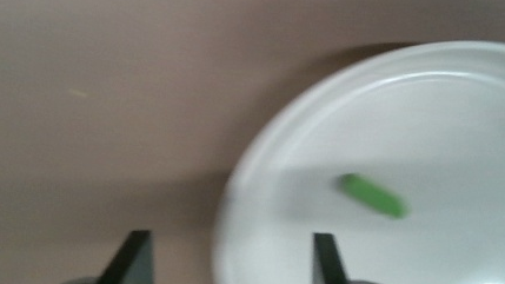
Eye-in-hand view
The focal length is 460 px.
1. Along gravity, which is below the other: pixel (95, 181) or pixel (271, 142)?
pixel (95, 181)
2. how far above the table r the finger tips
roughly 2.4 in
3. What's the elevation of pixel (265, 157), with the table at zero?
roughly 0.8 in
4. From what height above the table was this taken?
roughly 8.0 in
